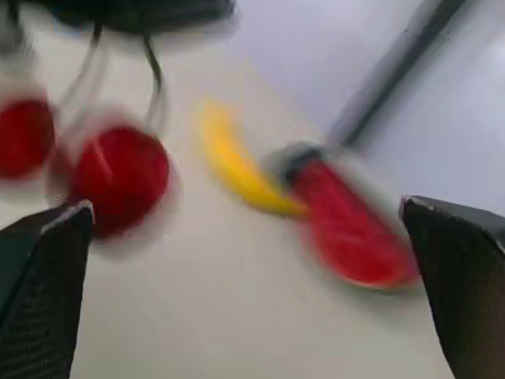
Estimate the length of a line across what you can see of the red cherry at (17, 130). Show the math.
Actual size ≈ 2.2 cm
Opposite edges: (17, 100), (17, 180)
Size in pixels = 180 - 100 = 80 px
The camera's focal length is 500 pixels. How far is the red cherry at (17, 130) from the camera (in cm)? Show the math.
Depth = focal length × actual size / size in pixels = 500 × 2.2 / 80 = 13.8 cm
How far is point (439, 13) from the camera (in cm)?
72.4
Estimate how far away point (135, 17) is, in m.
0.132
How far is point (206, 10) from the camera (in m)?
0.137
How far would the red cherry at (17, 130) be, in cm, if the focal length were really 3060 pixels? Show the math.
Depth = focal length × actual size / size in pixels = 3060 × 2.2 / 80 = 84.2 cm
